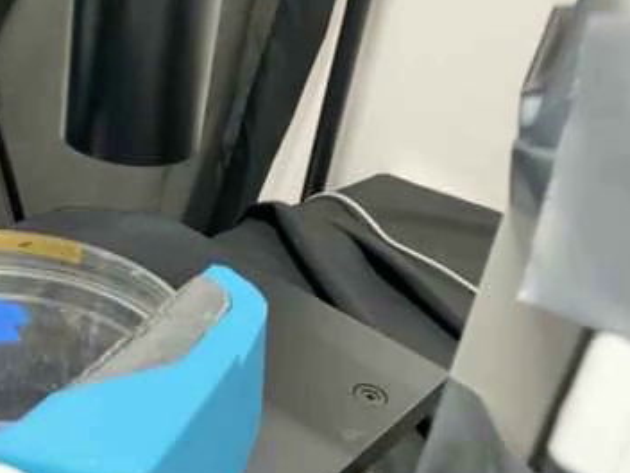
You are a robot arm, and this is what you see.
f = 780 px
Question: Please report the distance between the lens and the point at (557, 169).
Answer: About 5.5 inches.

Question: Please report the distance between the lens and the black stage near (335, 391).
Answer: About 11.1 inches.

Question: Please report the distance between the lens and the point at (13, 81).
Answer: About 36.0 inches.

